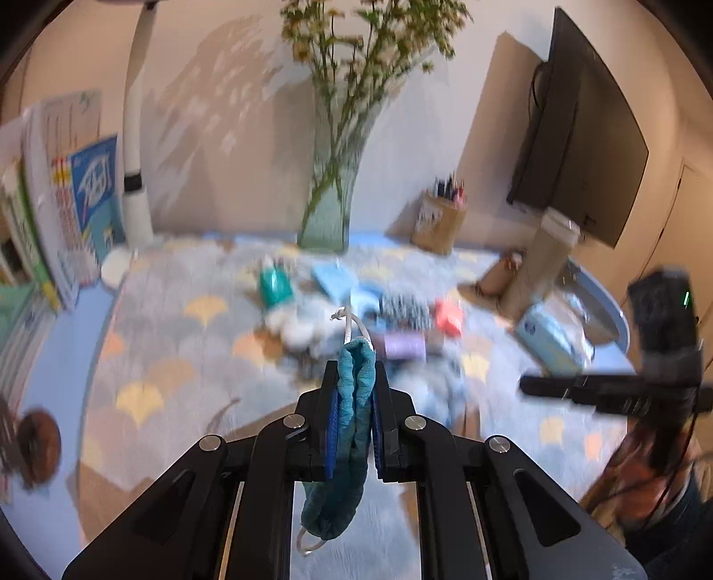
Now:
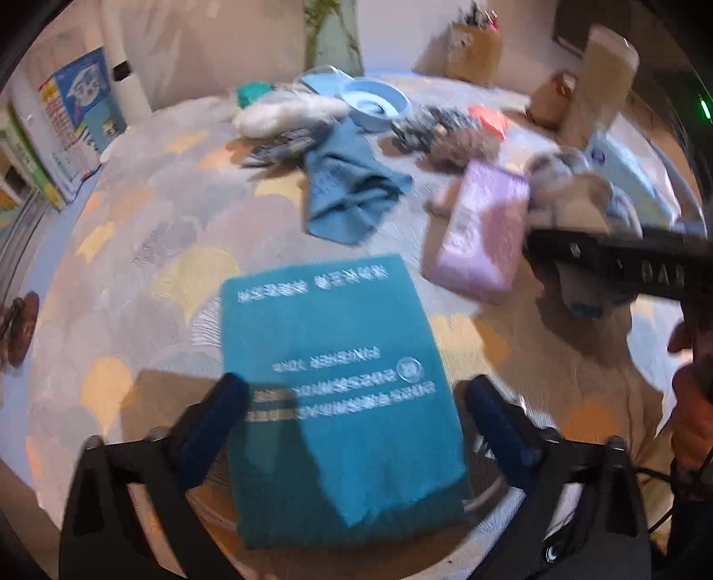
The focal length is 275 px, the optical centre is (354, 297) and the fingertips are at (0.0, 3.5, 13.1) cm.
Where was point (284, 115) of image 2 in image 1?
[318, 337]
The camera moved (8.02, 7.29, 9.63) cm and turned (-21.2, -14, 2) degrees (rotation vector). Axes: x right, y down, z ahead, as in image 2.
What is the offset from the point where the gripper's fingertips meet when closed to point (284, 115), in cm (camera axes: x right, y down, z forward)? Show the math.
Match in image 1: (318, 337)
Lens distortion: too large to triangulate
Estimated depth: about 16.3 cm
Right of the camera: about -5.0 cm
Down from the camera: about -13.2 cm
From the fingertips = (right, down, depth) - fingertips = (-5.0, -13.2, 16.3) - (0.0, 3.5, 13.1) = (-5.0, -16.7, 3.2) cm
If I closed now, would that point be between the fingertips? no
